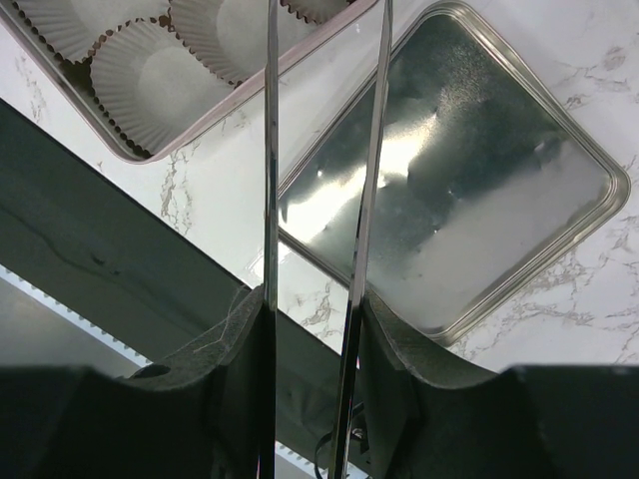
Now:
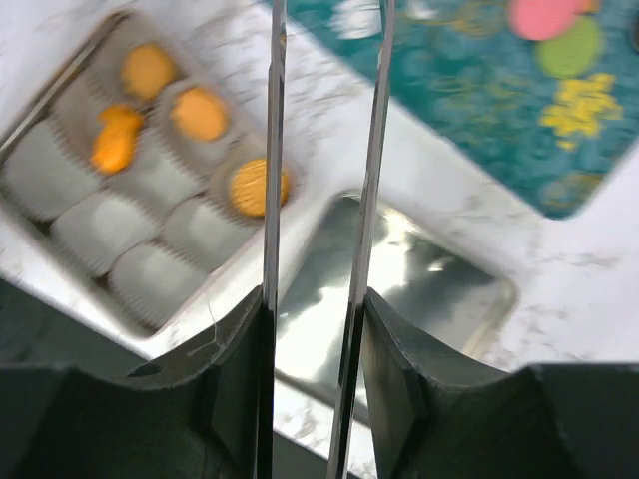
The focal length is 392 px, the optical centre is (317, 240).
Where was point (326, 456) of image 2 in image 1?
[336, 349]
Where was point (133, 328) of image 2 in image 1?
[119, 150]
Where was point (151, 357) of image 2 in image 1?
[139, 200]
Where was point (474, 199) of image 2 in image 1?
[618, 52]
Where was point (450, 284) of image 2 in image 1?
[542, 169]
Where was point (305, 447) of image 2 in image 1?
[315, 335]
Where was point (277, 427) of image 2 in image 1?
[284, 309]
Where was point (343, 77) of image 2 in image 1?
out of view
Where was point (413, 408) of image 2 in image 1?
on the gripper
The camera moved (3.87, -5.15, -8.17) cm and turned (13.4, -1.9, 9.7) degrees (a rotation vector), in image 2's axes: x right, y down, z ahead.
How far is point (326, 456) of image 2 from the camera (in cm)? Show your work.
Same point in image 1: (336, 349)
Lens distortion: small
Corrected for the turn = (336, 349) rotated by (-13.4, 1.9, -9.7) degrees = (380, 450)
Disparity in x = 380 − 326 = 54 px
Pixels from centre = 380 − 317 = 63 px
Depth = (focal length × move right − pixels from centre × move ahead) ÷ disparity = (392 × 3.87 − 63 × (-8.17)) ÷ 54 = (1517.04 − (-514.71)) ÷ 54 = 2031.75 ÷ 54 = 37.6 cm
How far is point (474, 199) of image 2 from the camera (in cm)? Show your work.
Same point in image 1: (618, 52)
Lens distortion: small
Corrected for the turn = (618, 52) rotated by (-13.4, 1.9, -9.7) degrees = (584, 108)
Disparity in x = 584 − 474 = 110 px
Pixels from centre = 584 − 317 = 267 px
Depth = (focal length × move right − pixels from centre × move ahead) ÷ disparity = (392 × 3.87 − 267 × (-8.17)) ÷ 110 = (1517.04 − (-2181.39)) ÷ 110 = 3698.43 ÷ 110 = 33.6 cm
